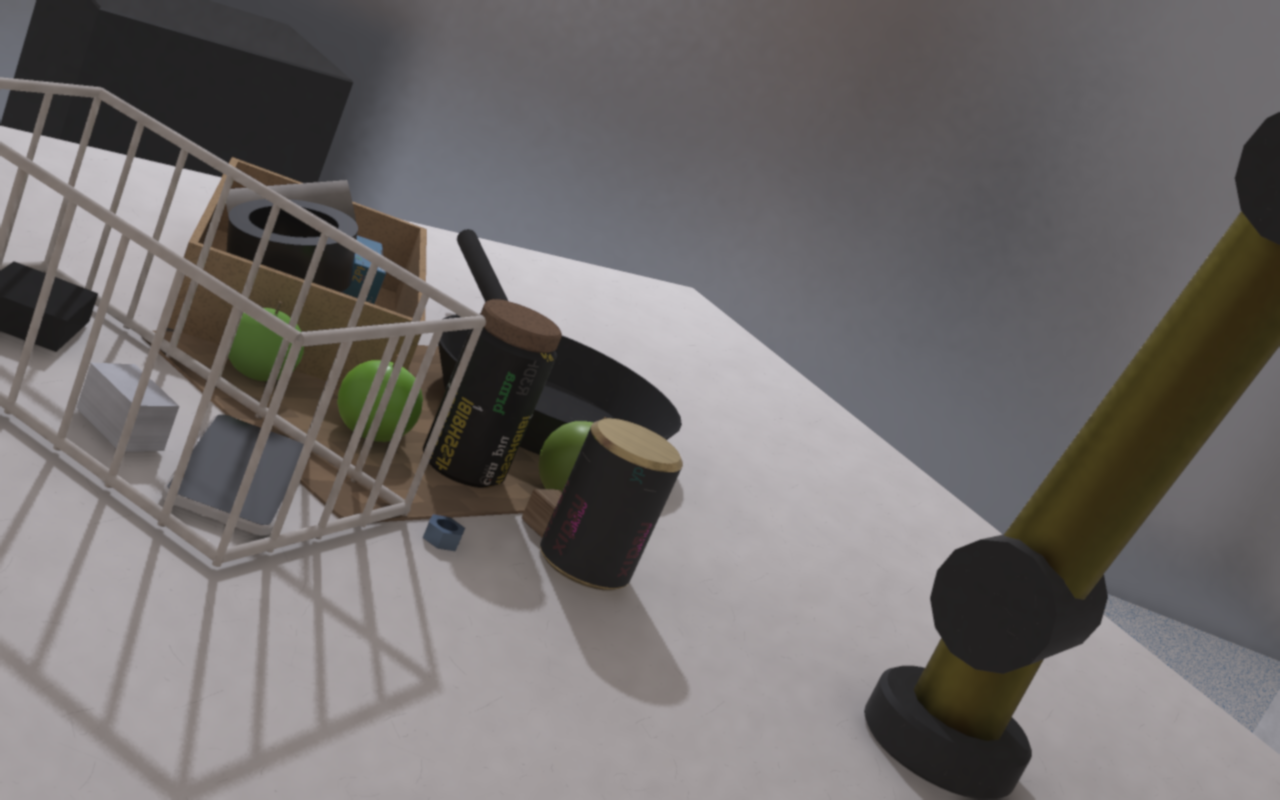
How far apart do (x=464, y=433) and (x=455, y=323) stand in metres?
0.174

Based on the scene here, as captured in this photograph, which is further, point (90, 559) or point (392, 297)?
point (392, 297)

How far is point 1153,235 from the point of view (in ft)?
13.149

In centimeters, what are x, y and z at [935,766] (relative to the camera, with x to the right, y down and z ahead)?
(20.5, 25.4, 111.3)

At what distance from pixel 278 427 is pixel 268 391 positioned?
0.028 m

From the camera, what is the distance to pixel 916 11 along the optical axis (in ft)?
12.541

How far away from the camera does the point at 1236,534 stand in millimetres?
4277

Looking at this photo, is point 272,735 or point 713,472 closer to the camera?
point 272,735

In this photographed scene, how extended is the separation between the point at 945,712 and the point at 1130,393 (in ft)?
0.854

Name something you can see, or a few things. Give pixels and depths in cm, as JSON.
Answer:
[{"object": "block", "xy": [115, 401], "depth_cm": 108.1}, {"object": "jar", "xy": [495, 395], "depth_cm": 122.9}]

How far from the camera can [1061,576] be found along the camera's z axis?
1088 millimetres

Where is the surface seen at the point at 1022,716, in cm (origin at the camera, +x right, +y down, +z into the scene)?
(30.9, 25.5, 129.5)

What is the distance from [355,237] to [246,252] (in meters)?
0.093

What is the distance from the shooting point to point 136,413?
101.1cm

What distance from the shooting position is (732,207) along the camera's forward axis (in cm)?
397.1

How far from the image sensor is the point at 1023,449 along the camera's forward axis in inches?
164.97

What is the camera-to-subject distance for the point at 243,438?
1.154 meters

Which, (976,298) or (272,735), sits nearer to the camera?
(272,735)
